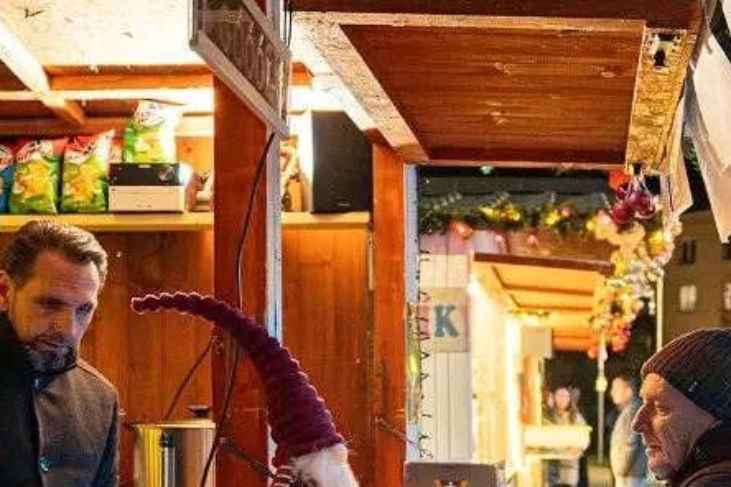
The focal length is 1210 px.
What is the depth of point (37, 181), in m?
6.430
